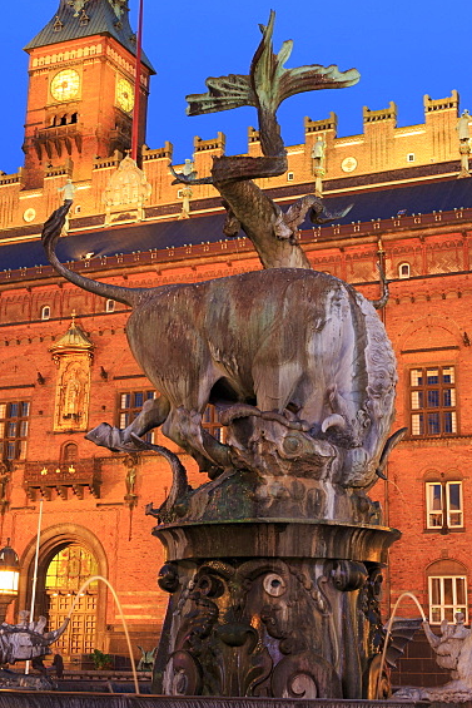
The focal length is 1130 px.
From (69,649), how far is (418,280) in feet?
54.8

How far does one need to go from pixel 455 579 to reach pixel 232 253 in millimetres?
13014

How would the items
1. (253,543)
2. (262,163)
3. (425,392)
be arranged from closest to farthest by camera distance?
(253,543) < (262,163) < (425,392)

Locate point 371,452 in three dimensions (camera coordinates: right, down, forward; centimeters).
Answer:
(104, 76, 875)

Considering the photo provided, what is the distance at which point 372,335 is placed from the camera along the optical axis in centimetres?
911

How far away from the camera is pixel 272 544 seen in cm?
806

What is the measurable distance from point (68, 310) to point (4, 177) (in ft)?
48.0

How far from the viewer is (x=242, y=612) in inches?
317

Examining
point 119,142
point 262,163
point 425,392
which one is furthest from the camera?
point 119,142

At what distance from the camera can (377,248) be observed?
1425 inches

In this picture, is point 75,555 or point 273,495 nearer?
point 273,495

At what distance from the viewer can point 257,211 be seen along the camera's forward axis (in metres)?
9.80

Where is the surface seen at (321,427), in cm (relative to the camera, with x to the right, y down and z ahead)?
(65, 56, 865)

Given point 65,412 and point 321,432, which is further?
point 65,412

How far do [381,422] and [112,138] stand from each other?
47.2 meters

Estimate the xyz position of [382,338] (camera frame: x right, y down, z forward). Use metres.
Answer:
(1.19, -0.12, 9.16)

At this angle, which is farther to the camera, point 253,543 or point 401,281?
point 401,281

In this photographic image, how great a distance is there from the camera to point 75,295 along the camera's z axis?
4121 centimetres

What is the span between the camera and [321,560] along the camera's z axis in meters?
8.12

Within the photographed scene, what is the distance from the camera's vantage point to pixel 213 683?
7.99m

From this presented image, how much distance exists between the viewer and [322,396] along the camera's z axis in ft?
28.8

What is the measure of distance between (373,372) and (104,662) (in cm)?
2764

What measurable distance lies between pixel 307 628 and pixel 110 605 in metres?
31.2
